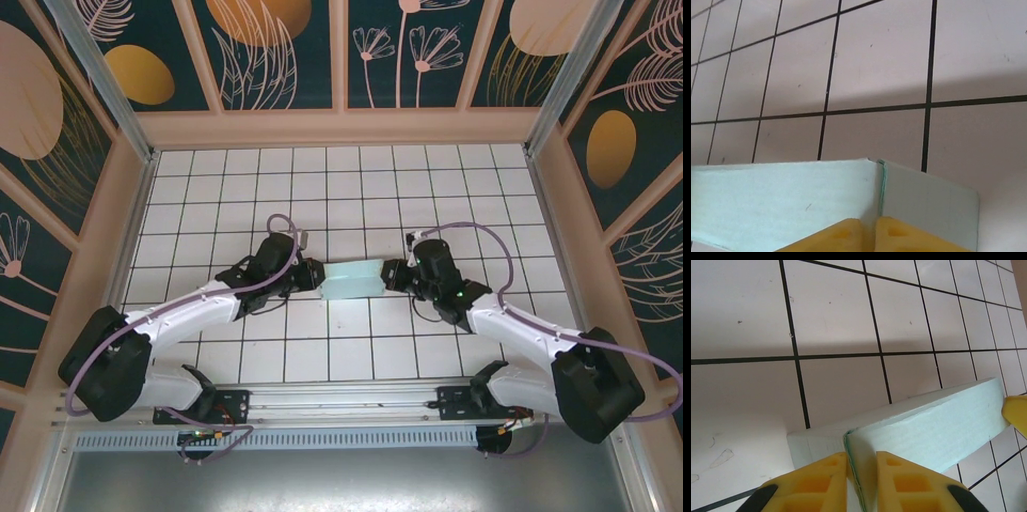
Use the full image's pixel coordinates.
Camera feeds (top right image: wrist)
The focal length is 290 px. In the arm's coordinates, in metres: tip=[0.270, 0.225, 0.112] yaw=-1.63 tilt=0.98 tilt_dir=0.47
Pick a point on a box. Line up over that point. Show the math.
Box: at (773, 205)
Going straight down, the gripper lands at: (947, 231)
Gap right in the image ≈ -0.048 m
Gap up in the image ≈ 0.011 m
Image right, in the arm's axes = (cos(yaw), sin(yaw)) = (cos(-1.63), sin(-1.63)) = (-0.059, -0.998)
Image up, in the arm's axes = (-sin(yaw), cos(yaw)) = (0.998, -0.059)
Move = gap right × image right + gap up × image up = -0.048 × (-0.059, -0.998) + 0.011 × (0.998, -0.059) = (0.014, 0.047) m
New position = tip + move = (0.270, 0.225) + (0.014, 0.047) = (0.284, 0.272) m
Length of the move = √(0.014² + 0.047²) = 0.049 m
Lined up to begin with (within 0.02 m)? 0.049 ≥ 0.02, so no
